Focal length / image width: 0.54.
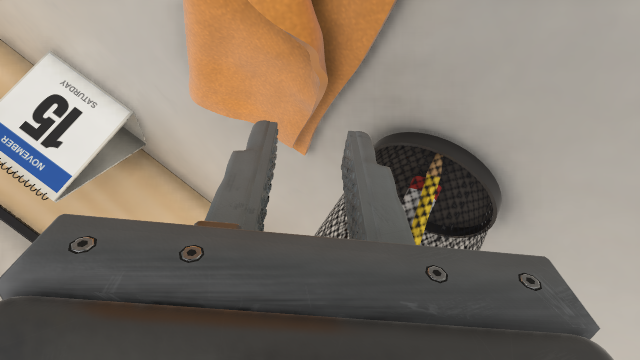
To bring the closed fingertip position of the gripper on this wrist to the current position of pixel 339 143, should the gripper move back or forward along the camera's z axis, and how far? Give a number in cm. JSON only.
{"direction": "forward", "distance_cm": 7.4}

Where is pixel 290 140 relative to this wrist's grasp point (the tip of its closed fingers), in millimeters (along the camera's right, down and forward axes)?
(-16, -11, 82)

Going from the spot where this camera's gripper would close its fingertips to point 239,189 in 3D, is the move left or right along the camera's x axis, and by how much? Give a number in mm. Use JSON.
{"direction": "left", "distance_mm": 21}

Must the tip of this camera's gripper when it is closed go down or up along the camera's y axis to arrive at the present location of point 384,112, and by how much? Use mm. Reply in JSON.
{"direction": "up", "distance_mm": 21}

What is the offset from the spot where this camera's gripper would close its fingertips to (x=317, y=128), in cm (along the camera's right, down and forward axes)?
(0.3, -1.9, 7.5)

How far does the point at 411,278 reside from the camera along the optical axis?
0.072 meters

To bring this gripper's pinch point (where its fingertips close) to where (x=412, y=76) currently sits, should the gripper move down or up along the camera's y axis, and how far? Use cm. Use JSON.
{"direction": "up", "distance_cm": 3.2}

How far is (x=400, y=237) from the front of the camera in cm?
10.1

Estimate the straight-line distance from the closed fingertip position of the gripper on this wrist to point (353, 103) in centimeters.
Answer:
5.2

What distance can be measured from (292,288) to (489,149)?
141 mm

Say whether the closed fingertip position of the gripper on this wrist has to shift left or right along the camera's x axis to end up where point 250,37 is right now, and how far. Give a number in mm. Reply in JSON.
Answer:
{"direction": "left", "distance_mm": 33}

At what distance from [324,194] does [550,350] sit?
24.8 cm

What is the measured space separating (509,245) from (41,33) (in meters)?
0.519

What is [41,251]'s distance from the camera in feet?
0.215

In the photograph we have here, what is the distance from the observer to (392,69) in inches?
6.60

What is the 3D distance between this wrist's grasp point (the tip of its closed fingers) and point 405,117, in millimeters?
57

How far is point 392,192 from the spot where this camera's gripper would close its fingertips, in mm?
56

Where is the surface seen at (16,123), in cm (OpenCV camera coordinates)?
(-35.5, -6.6, 41.0)

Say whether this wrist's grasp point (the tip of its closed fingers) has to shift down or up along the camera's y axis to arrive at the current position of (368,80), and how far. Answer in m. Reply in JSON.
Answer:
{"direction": "up", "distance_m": 0.035}

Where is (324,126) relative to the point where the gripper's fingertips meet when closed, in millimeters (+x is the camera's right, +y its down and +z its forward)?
(7, -19, 69)
